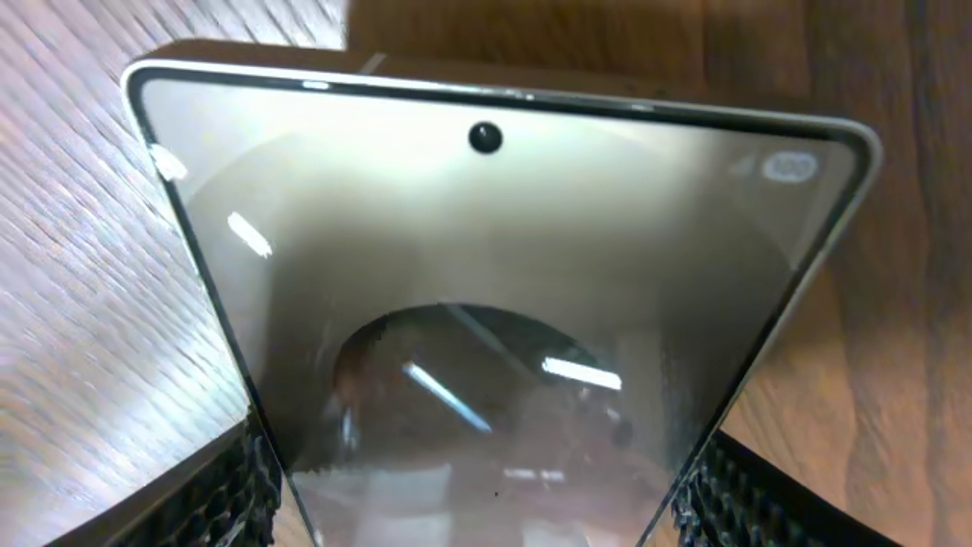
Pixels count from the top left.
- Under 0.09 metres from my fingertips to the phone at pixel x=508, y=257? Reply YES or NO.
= YES
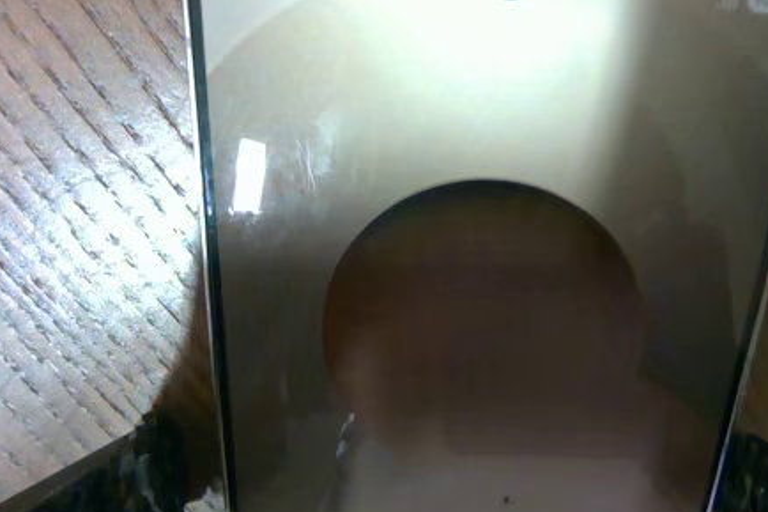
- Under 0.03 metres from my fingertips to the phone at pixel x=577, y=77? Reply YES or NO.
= NO
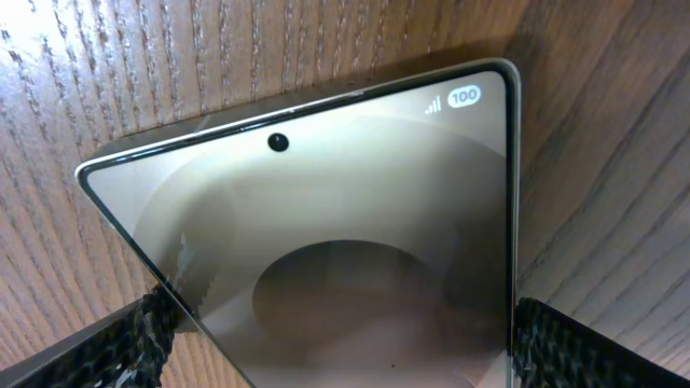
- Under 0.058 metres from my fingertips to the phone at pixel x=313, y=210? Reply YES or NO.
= YES
